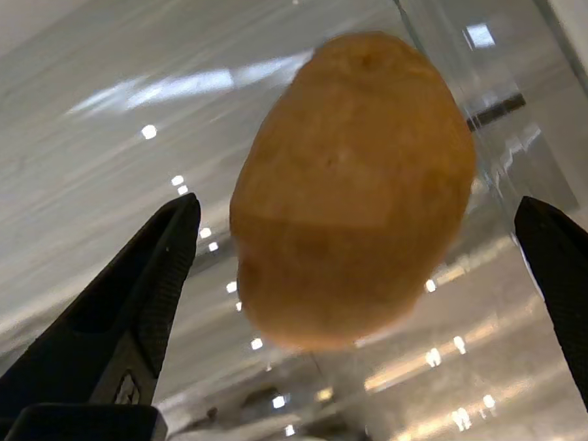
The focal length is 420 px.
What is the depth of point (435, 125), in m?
0.101
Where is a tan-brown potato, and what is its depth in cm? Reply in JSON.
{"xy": [351, 195], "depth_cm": 9.5}
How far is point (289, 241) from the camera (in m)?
0.099
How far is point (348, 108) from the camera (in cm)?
9.7
